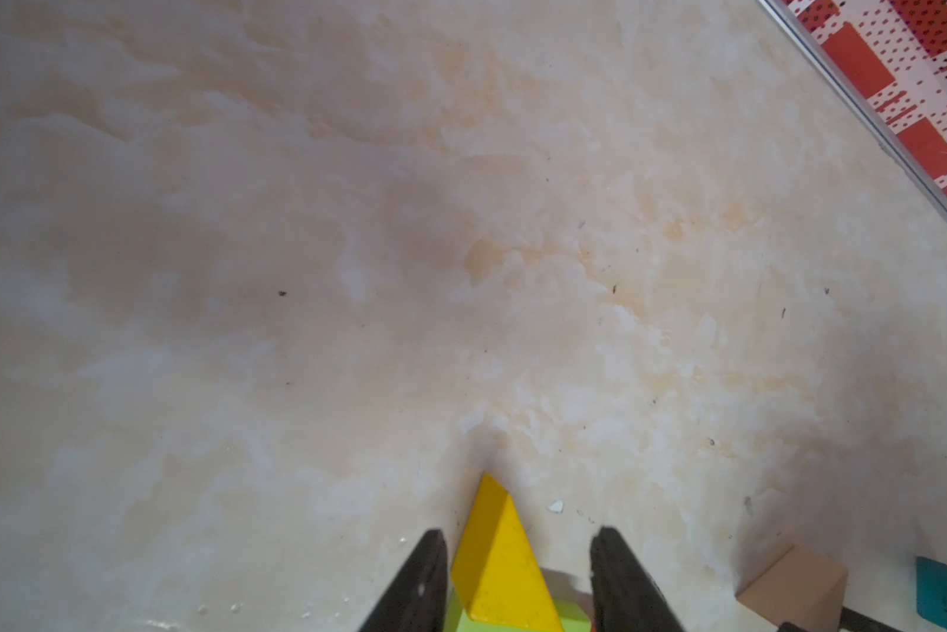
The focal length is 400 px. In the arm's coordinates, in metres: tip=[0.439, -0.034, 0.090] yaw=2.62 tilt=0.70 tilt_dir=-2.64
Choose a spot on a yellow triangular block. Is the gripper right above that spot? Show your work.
Yellow triangular block: at (500, 572)
Spot straight below the gripper: (443, 479)
Error right in the image ≈ 0.014 m
Error up in the image ≈ -0.025 m
Image right, in the arm's axes = (cos(yaw), sin(yaw)) = (cos(2.62), sin(2.62)) = (-0.867, 0.498)
Image up, in the arm's axes = (-sin(yaw), cos(yaw)) = (-0.498, -0.867)
Move = error right · image right + error up · image up = 0.014 · (-0.867, 0.498) + (-0.025) · (-0.498, -0.867) = (0.000, 0.029) m
Target = tip + move = (0.439, -0.034) + (0.000, 0.029) = (0.439, -0.005) m
Distance to move = √(0.000² + 0.029²) = 0.029 m
Lined up (within 0.02 m)? 0.029 ≥ 0.02, so no
